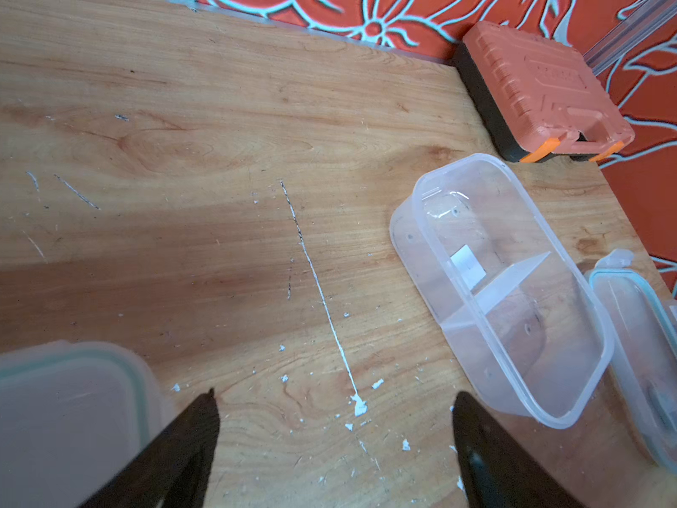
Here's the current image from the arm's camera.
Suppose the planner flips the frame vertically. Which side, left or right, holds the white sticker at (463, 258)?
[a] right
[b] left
a
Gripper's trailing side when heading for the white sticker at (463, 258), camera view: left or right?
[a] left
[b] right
a
